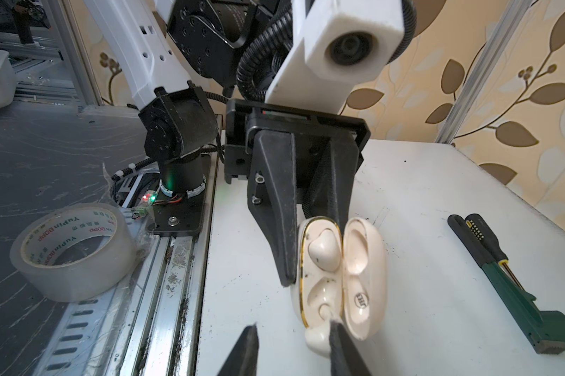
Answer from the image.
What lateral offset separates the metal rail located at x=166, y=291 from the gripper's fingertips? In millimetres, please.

148 mm left

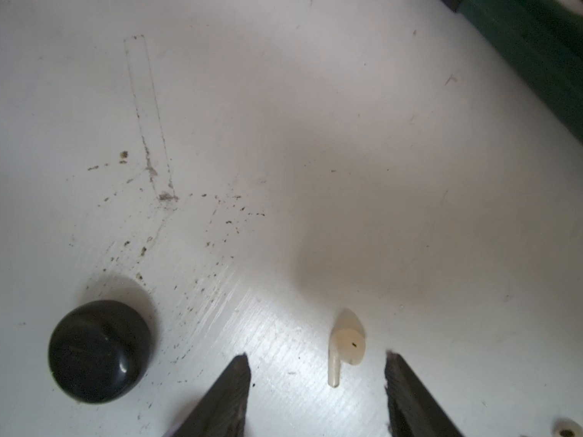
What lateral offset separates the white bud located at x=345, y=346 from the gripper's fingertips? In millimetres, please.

17 mm right

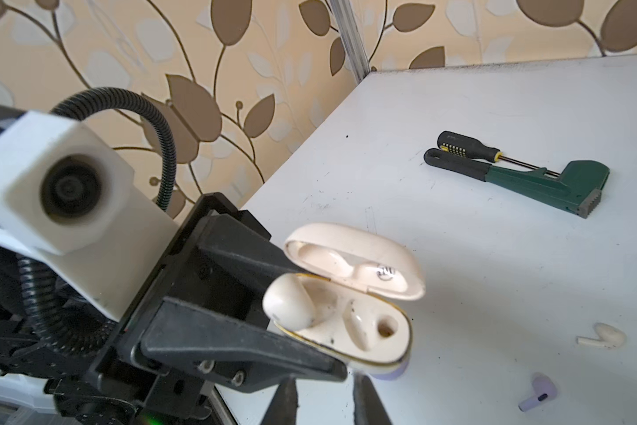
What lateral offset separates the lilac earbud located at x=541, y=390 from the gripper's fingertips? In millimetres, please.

184 mm right

